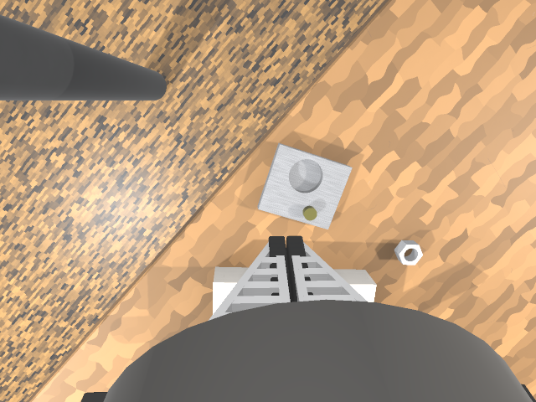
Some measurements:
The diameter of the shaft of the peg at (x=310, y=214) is 1.4 cm.
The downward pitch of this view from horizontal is 73 degrees.
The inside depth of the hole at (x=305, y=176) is 0.9 cm.
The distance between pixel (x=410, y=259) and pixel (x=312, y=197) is 14.5 cm.
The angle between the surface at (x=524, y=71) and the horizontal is 0 degrees.
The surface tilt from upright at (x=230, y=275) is 0 degrees.
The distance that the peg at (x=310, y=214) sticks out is 0.8 cm.
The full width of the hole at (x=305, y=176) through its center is 3.7 cm.
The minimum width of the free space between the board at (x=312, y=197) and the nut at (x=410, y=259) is 9.1 cm.
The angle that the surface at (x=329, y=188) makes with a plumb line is 90 degrees.
